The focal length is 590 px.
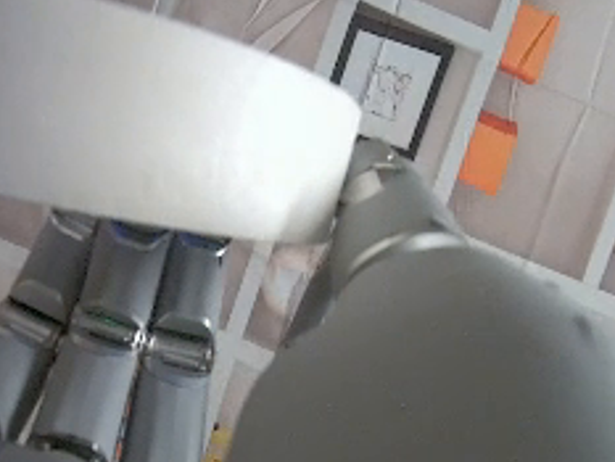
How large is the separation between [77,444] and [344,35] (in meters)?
0.539

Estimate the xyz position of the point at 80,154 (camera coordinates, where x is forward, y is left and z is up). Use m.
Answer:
(0.081, 0.032, 0.010)

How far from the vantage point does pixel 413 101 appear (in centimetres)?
60.0

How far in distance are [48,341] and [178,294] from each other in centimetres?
2.9

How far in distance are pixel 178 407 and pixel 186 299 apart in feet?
0.074

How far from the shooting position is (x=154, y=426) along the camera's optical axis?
0.351ft

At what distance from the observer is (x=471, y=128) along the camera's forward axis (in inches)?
23.94

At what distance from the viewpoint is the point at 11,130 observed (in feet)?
0.256

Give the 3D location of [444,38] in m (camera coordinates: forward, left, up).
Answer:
(0.614, -0.117, 0.155)

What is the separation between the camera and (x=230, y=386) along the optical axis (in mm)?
527

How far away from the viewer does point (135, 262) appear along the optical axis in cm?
12.3

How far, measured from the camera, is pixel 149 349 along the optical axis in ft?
0.380

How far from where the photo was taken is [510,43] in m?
0.626

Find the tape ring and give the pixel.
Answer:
(51,104)
